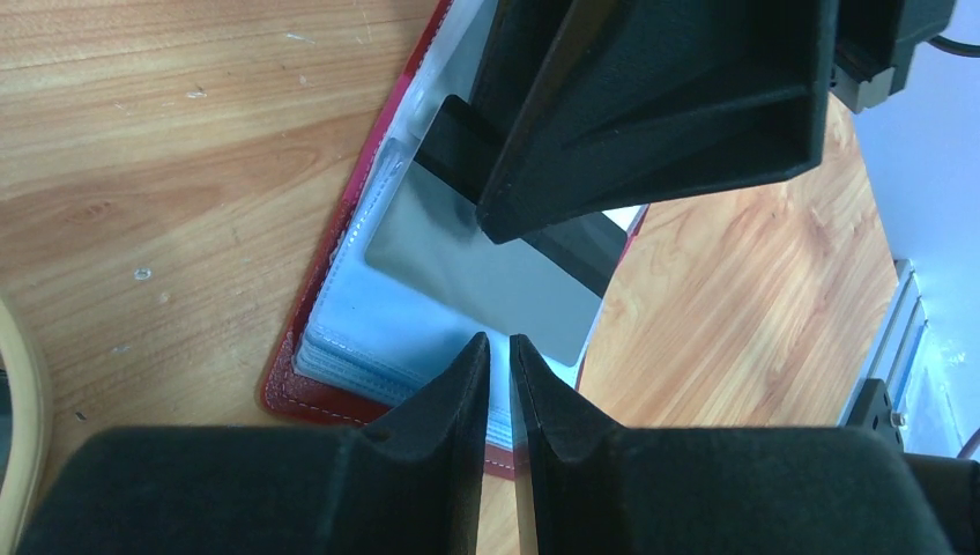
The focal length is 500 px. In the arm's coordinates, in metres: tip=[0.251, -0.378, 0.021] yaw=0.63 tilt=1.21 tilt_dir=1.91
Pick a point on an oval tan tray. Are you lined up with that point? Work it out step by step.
Oval tan tray: at (26, 367)
Spot straight below the gripper: (486, 345)
Gap right in the image ≈ -0.103 m
Gap up in the image ≈ -0.013 m
Image right, in the arm's axes = (cos(yaw), sin(yaw)) = (cos(0.63), sin(0.63)) = (0.808, 0.589)
Image up, in the arm's axes = (-sin(yaw), cos(yaw)) = (-0.589, 0.808)
Move = gap right · image right + gap up · image up = -0.103 · (0.808, 0.589) + (-0.013) · (-0.589, 0.808) = (-0.076, -0.071) m
Target = tip + move = (0.251, -0.378) + (-0.076, -0.071) = (0.175, -0.449) m
Length of the move = √((-0.076)² + (-0.071)²) = 0.104 m
Lined up (within 0.02 m)? 0.104 ≥ 0.02, so no
